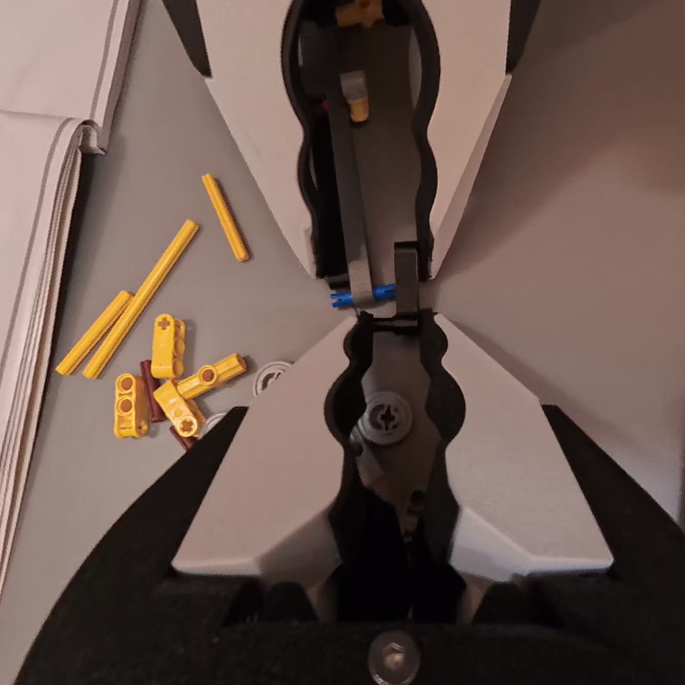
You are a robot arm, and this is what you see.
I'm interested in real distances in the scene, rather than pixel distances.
The straight-line distance between the spot at x=652, y=96 and the spot at x=132, y=85 is 21.2cm.
The distance from the camera to the spot at x=132, y=85 comes out to 20.3cm.
Looking at the spot at x=200, y=153 and the spot at x=554, y=493, the camera sits closer to the spot at x=554, y=493.
In camera coordinates, the spot at x=321, y=377 has a depth of 10.6cm.
The distance from the camera to the spot at x=652, y=96 is 14.8cm.
